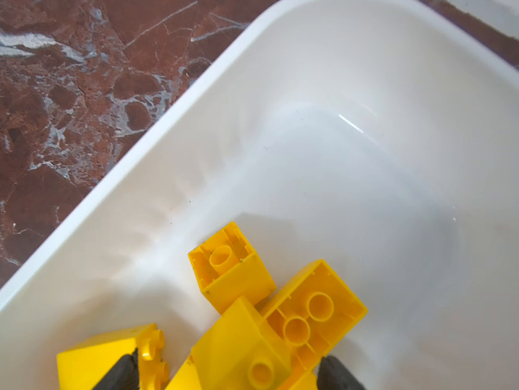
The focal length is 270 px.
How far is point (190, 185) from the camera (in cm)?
14.7
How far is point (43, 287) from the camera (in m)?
0.10
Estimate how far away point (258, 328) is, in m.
0.10
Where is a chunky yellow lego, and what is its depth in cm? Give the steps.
Pixel: (230, 270)
Edge pixels: (203, 293), (257, 253)
Span in pixels = sqrt((257 - 203)^2 + (293 - 253)^2) = 67 px
Real span ≈ 3.1 cm
Depth = focal length * real span / span in pixels = 270 * 3.1 / 67 = 12.5 cm
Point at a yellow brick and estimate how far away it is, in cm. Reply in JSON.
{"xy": [240, 354], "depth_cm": 9.7}
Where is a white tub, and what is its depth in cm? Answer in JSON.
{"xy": [381, 153], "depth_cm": 15.5}
